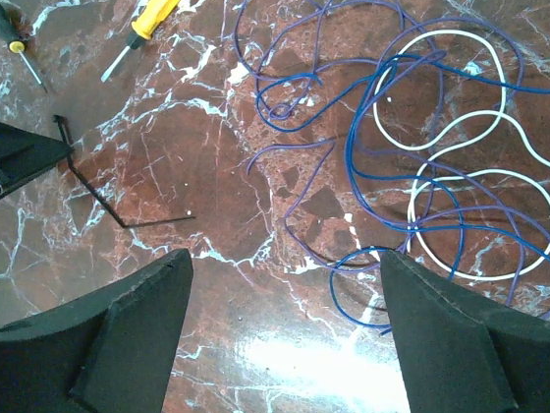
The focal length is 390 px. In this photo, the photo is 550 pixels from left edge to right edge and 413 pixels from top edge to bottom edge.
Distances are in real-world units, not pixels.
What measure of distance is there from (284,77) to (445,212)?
0.153 meters

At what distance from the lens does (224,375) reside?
310 millimetres

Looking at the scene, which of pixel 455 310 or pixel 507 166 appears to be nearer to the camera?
pixel 455 310

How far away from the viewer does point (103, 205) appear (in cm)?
38.1

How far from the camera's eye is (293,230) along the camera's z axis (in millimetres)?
284

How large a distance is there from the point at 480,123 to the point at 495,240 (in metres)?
0.071

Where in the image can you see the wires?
(418, 182)

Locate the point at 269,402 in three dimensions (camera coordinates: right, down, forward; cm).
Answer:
(-0.4, 14.8, 29.0)

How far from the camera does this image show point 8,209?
1.514 feet

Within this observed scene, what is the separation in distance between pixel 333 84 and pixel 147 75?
184mm

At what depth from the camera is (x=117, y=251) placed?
0.372 m

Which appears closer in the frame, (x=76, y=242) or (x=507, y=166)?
(x=507, y=166)

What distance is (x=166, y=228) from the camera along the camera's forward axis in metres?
0.343

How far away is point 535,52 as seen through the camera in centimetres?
21.5

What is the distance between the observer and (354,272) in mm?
261

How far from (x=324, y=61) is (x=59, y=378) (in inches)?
10.19

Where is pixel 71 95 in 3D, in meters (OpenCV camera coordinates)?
(-0.215, -0.117, 0.412)

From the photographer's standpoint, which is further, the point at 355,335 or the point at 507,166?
the point at 355,335
